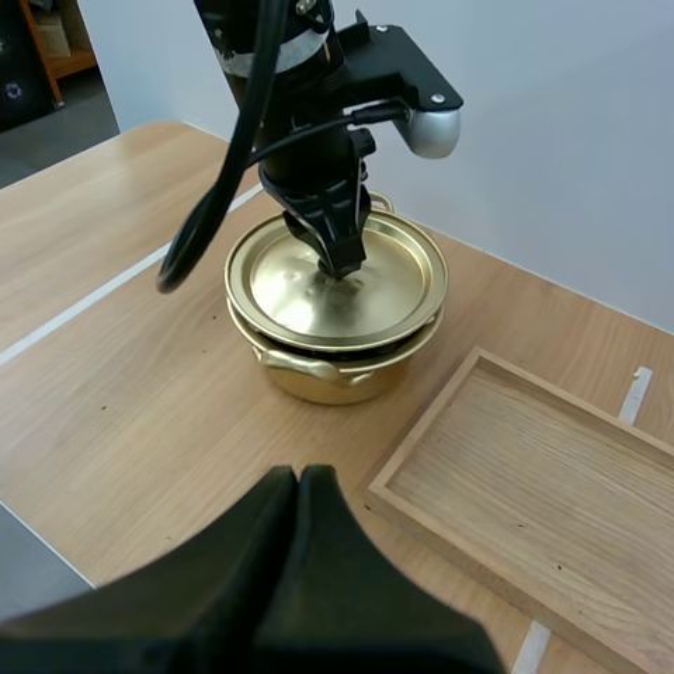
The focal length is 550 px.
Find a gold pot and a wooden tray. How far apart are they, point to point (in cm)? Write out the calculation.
Gold pot: pixel (336, 343), depth ≈ 36.0 cm
Wooden tray: pixel (657, 562), depth ≈ 35.1 cm
Offset across the image ≈ 25.4 cm
Depth offset = 36.0 - 35.1 = 0.9 cm
Total distance = sqrt(offset across the image^2 + depth offset^2) = sqrt(25.4^2 + 0.9^2) = 25.4 cm
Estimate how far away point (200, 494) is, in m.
0.37
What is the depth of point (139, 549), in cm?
34.5
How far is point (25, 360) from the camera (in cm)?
44.3
